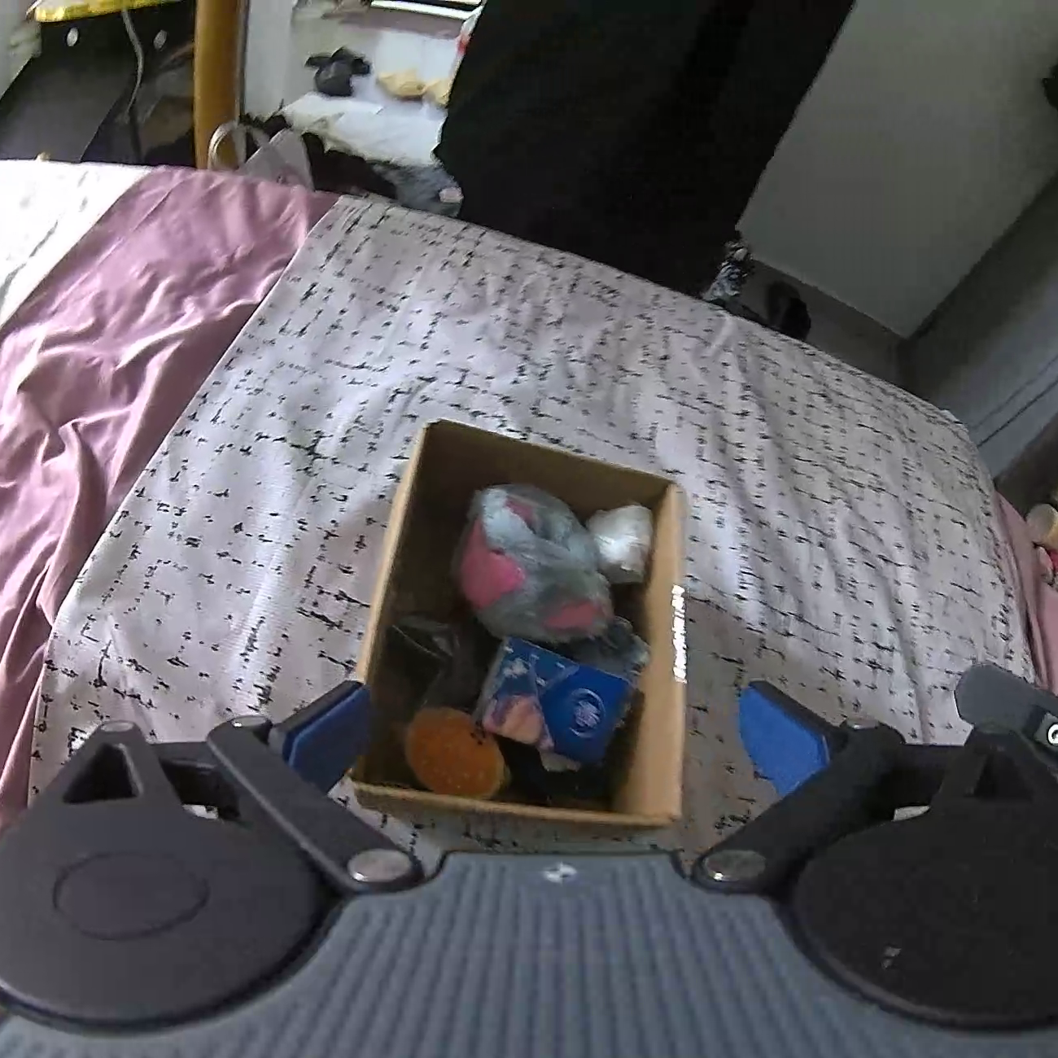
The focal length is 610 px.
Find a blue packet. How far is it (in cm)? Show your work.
Pixel: (554, 703)
Endpoints: (487, 679), (617, 726)
Span in pixels = √((617 - 487)² + (726 - 679)²) = 138 px
True span ≈ 7.3 cm
Distance from the camera = focal length × true span / span in pixels = 610 × 7.3 / 138 = 32.3 cm
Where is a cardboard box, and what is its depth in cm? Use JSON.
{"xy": [454, 461], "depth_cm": 34.6}
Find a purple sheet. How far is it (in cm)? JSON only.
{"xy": [79, 387], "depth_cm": 37.1}
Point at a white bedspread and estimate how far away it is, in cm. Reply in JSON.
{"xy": [848, 563], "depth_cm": 51.2}
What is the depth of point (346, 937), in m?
0.048
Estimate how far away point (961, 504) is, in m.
0.594
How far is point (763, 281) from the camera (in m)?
1.483
